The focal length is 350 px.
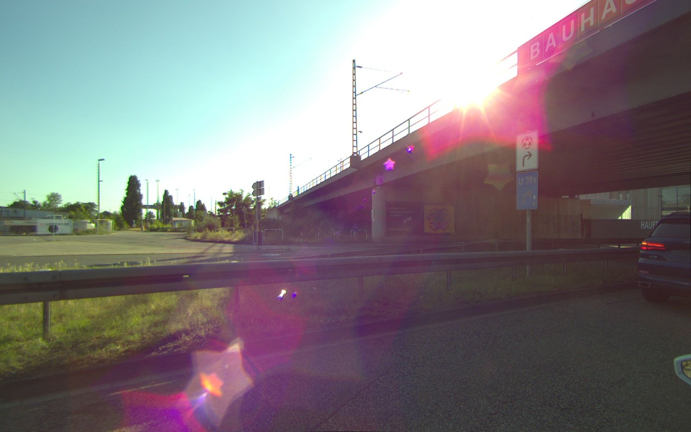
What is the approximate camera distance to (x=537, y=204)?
3916 centimetres

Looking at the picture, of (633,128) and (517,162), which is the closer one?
(517,162)

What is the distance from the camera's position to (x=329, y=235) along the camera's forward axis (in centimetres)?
2951

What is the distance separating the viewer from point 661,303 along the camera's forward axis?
6532 mm

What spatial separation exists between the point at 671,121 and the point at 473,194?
2260cm

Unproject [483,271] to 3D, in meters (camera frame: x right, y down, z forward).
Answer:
(3.36, 1.26, 8.77)

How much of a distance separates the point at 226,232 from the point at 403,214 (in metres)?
15.4

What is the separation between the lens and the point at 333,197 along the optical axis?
52208 mm

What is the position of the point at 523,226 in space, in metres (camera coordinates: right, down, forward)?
(18.92, 0.83, 38.18)

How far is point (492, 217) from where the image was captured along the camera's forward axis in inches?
1430

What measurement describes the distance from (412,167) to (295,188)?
4397 cm

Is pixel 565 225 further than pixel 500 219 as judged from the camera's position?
Yes

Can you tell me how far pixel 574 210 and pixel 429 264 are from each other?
4395 cm

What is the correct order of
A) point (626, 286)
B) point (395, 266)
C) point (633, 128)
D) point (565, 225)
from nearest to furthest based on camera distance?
1. point (395, 266)
2. point (626, 286)
3. point (633, 128)
4. point (565, 225)

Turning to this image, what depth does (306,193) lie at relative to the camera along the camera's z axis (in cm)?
6200

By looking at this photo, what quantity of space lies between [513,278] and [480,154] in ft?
43.0

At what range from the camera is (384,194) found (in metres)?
30.9

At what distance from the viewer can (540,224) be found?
3931 cm

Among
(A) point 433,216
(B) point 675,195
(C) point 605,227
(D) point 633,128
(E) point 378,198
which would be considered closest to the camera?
(D) point 633,128

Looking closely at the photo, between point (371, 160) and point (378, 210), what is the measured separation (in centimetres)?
498

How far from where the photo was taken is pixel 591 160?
20.9 metres

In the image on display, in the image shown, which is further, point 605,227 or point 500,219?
point 605,227

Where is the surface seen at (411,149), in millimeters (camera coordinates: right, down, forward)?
(4521, -4769, 25350)
